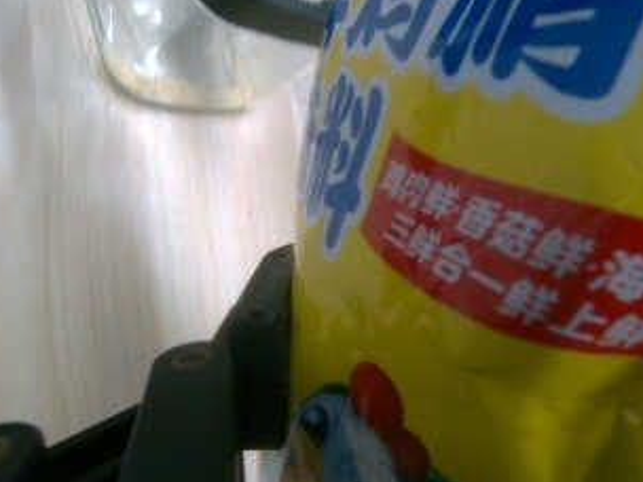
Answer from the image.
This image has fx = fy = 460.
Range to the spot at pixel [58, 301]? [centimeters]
About 16.2 cm.
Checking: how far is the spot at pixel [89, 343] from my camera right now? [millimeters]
It's roughly 166 mm from the lens.
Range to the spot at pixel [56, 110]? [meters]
About 0.172 m from the camera.
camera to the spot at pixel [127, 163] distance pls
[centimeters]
It's about 18.6 cm away.
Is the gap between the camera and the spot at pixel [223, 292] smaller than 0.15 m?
nope
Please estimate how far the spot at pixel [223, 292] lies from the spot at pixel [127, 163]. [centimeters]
Best guess: 6.4 cm.
